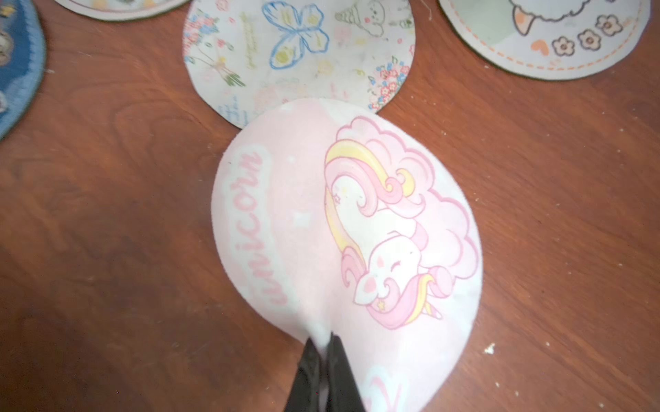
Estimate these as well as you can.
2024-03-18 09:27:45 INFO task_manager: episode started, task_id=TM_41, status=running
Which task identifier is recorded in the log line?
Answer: TM_41
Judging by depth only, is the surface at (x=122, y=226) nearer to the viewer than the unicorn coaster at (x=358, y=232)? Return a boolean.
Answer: False
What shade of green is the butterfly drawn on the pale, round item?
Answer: It is blue, not green.
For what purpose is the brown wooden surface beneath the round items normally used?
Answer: Supporting objects placed on it.
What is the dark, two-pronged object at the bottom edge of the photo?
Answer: A gripper.
